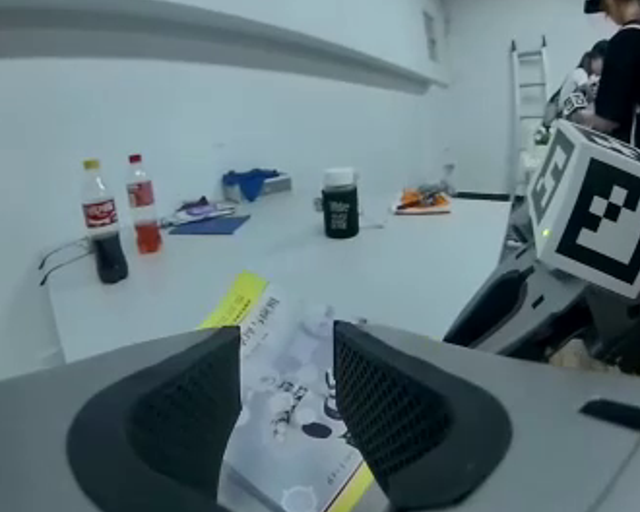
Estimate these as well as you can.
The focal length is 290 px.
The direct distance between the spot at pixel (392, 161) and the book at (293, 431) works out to 2396 mm.
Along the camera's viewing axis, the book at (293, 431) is 251 mm out.
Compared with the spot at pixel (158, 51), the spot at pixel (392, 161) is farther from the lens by 1583 mm.
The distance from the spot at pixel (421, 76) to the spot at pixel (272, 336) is 2858 mm.
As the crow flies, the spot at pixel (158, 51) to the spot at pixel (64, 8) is 359 mm.
